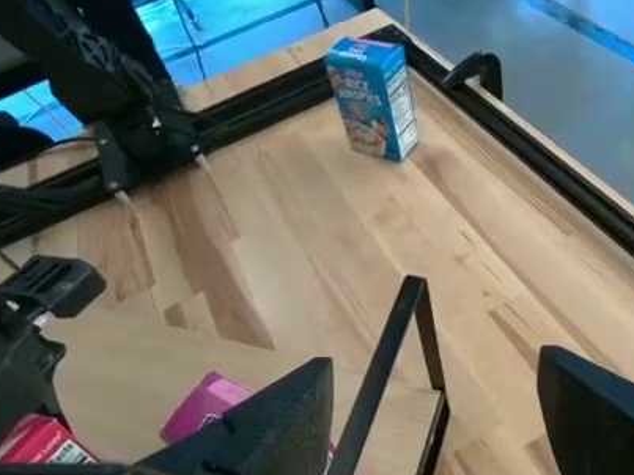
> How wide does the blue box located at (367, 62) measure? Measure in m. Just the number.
0.080
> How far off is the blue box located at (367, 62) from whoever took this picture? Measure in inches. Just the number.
19.8
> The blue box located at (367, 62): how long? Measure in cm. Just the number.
12.6
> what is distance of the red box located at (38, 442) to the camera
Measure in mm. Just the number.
246
